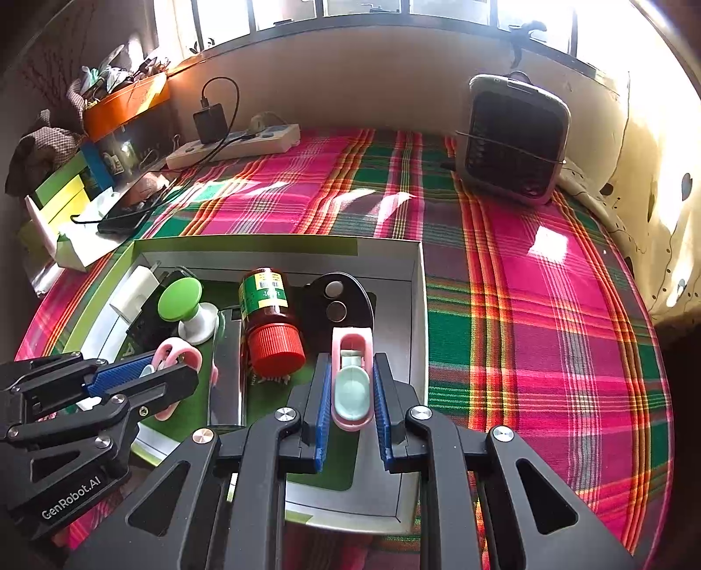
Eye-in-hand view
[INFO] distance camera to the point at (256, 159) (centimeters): 34.5
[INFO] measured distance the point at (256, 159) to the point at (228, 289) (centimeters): 25.6
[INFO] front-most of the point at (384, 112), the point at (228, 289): point at (228, 289)
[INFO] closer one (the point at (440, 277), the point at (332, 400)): point at (332, 400)
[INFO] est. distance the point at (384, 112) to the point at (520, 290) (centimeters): 37.4
